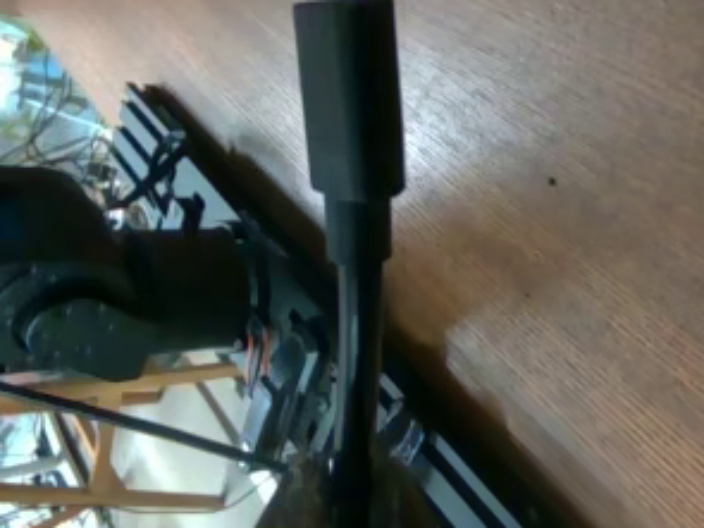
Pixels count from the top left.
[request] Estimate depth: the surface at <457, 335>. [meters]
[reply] Around 0.335 meters.
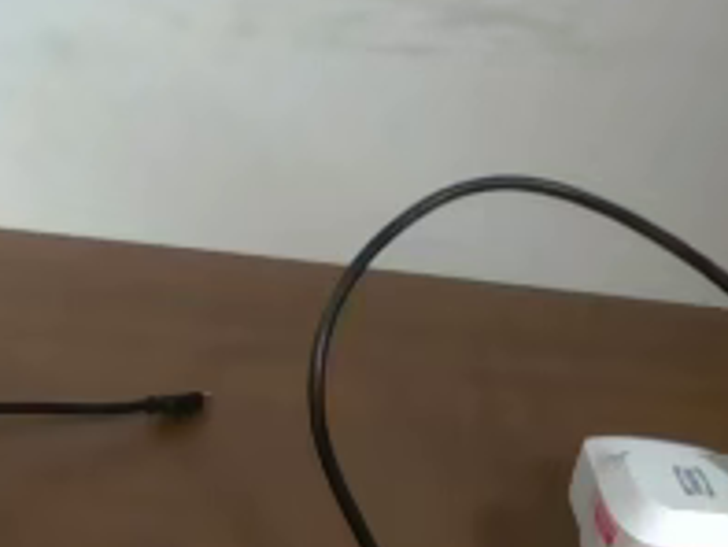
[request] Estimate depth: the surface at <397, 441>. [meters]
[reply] Around 0.485 meters.
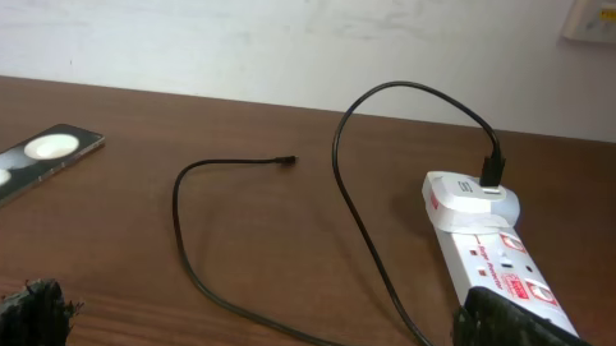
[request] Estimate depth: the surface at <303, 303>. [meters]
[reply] Around 0.314 meters.
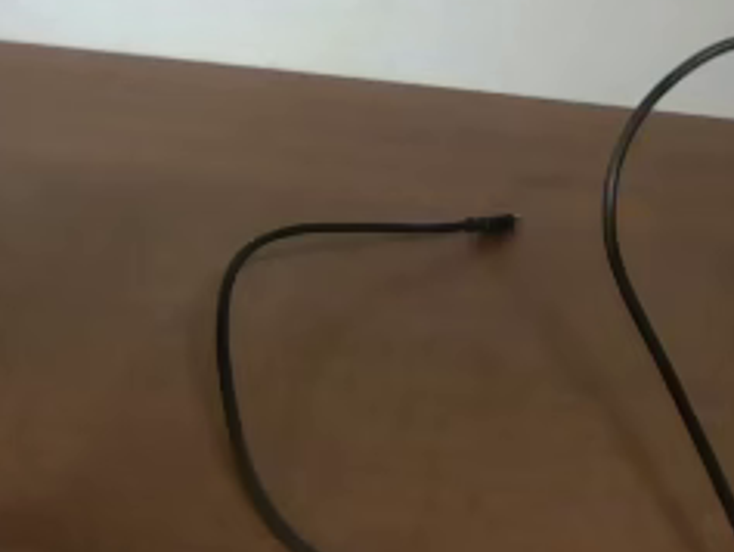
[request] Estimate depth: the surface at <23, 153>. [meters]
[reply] Around 0.534 meters.
